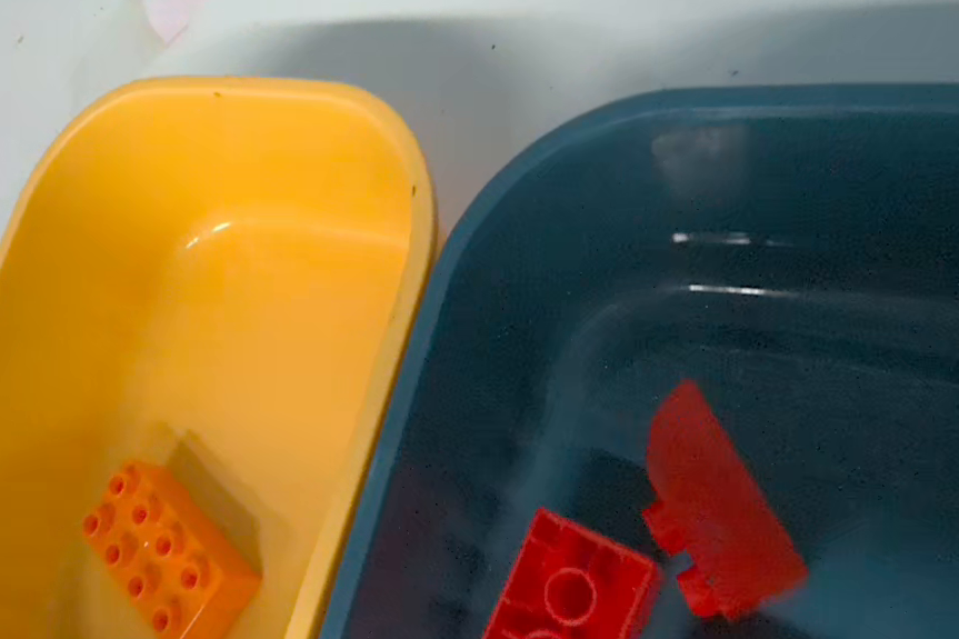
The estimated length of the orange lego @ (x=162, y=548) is 2.6 inches.
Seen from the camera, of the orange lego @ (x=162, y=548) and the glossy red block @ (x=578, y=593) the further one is the orange lego.
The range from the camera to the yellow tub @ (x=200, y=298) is 11.7 inches.
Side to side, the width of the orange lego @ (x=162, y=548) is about 1.4 inches.
